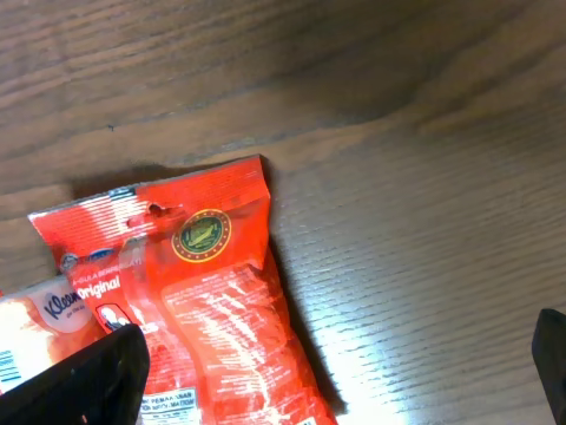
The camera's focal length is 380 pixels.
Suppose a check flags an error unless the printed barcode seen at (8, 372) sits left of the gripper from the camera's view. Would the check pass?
yes
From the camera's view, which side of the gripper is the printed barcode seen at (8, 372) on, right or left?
left
